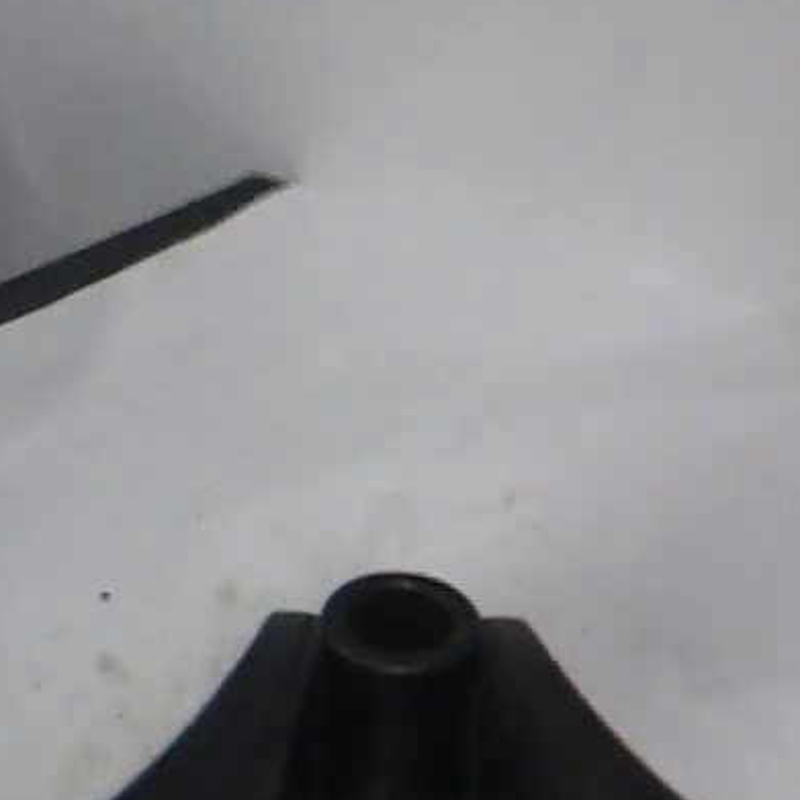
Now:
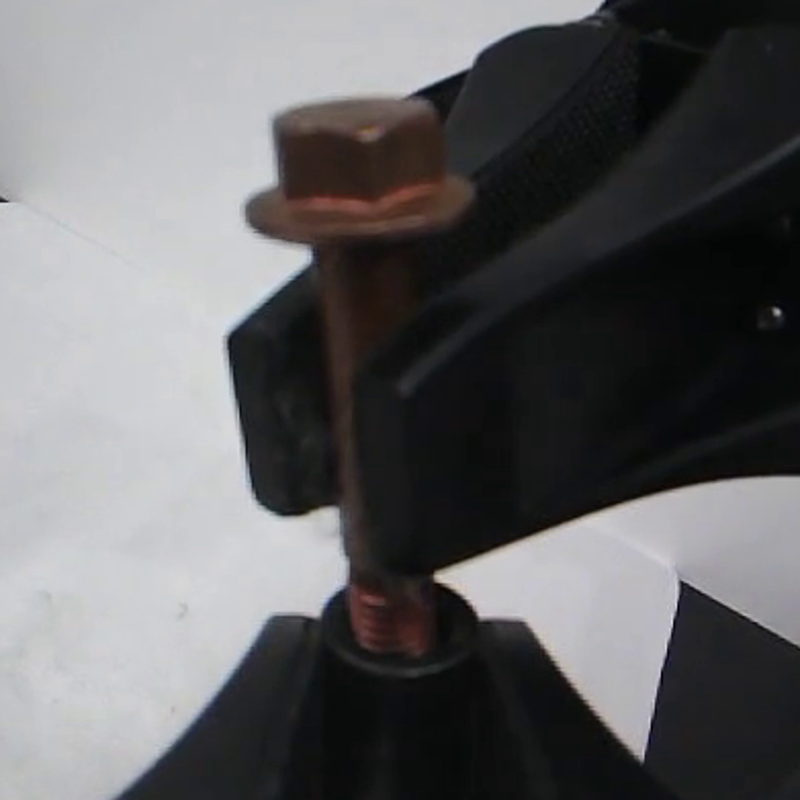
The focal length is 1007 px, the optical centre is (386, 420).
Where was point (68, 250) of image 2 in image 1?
[356, 212]
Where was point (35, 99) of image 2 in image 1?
[301, 78]
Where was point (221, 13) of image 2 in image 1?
out of view
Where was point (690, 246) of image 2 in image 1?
out of view
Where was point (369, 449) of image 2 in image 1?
moved
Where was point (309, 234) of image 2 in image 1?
moved
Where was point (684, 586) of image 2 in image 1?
out of view
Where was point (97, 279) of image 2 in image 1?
[385, 230]
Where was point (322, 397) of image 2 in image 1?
moved
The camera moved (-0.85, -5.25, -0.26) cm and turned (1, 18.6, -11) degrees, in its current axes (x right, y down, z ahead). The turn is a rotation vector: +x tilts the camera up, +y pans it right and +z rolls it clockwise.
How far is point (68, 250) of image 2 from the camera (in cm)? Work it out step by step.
Same point in image 1: (356, 212)
Lens distortion: small
Without the rotation = (356, 212) rotated by (-1, -18.6, 11) degrees = (59, 184)
Shift in y = 184 - 250 = -66 px
Pixels from centre = 184 - 420 = -236 px
Depth = (focal length * move down - pixels from centre * move ahead) / shift = (1007 * (-5.25) - (-236) * (-0.26)) / (-66) = (-5286.75 - 61.36) / (-66) = -5348.11 / (-66) = 81.0 cm
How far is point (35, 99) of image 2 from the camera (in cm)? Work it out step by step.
Same point in image 1: (301, 78)
Lens distortion: small
Without the rotation = (301, 78) rotated by (-1, -18.6, 11) degrees = (27, 30)
Shift in y = 30 - 99 = -69 px
Pixels from centre = 30 - 420 = -390 px
Depth = (focal length * move down - pixels from centre * move ahead) / shift = (1007 * (-5.25) - (-390) * (-0.26)) / (-69) = (-5286.75 - 101.4) / (-69) = -5388.15 / (-69) = 78.1 cm
